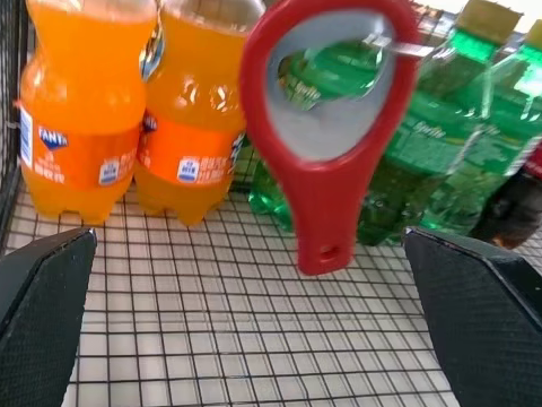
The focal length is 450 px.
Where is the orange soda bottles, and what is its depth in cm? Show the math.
Location: (131, 85)
Edge pixels: (21, 81), (143, 87)
Size in the image = √((143 - 21)² + (87 - 81)²) = 122 px
Real size ≈ 6.0 cm
Distance from the camera = focal length · real size / size in the image = 450 · 6.0 / 122 = 22.1 cm
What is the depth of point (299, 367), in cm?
22.2
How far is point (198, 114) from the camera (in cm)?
24.1
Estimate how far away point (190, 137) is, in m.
0.247
